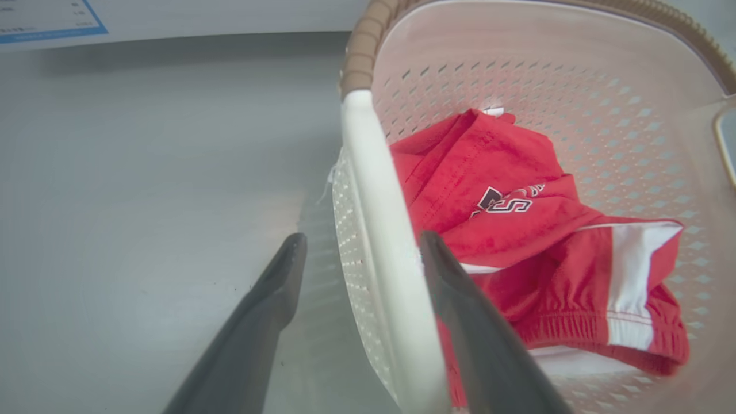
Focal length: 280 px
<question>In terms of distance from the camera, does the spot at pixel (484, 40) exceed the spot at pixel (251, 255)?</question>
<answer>No</answer>
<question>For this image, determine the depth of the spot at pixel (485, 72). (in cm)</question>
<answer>17.4 cm</answer>
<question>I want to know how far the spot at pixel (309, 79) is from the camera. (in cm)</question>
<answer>25.1 cm</answer>
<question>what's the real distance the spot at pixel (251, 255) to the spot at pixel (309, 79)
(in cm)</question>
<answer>16.1 cm</answer>
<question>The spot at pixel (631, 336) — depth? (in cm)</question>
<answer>12.8 cm</answer>
